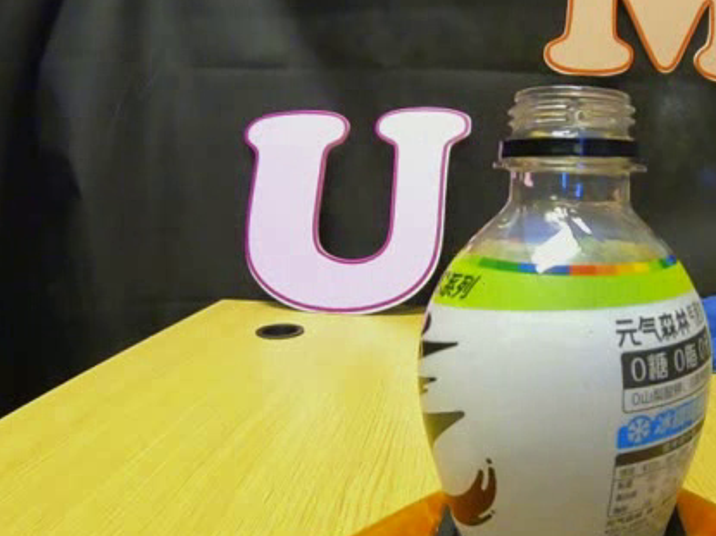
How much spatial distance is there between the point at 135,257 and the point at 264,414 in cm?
45.2

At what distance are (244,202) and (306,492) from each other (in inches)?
21.94

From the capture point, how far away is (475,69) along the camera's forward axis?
2.258 feet

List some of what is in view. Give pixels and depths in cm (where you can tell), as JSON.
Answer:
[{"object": "bench", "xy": [187, 464], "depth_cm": 34.3}, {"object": "water bottle", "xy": [565, 431]}]

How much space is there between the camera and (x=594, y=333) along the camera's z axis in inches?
3.22

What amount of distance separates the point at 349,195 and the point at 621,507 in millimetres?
707

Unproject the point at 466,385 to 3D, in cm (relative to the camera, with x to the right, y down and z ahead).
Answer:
(1.8, 2.3, 9.2)

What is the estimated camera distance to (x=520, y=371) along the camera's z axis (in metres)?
0.085

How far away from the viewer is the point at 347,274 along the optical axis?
0.752 meters

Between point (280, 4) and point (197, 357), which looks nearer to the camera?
point (197, 357)

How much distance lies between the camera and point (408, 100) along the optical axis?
723 millimetres

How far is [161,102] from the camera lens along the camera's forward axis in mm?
768

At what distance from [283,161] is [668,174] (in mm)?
542

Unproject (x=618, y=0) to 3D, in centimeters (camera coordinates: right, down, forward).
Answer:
(31.9, -41.6, 60.1)

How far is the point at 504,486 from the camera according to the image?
0.298 feet

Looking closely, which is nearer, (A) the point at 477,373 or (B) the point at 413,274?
(A) the point at 477,373

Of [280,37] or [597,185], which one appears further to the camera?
[280,37]

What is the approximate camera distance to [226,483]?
319 millimetres
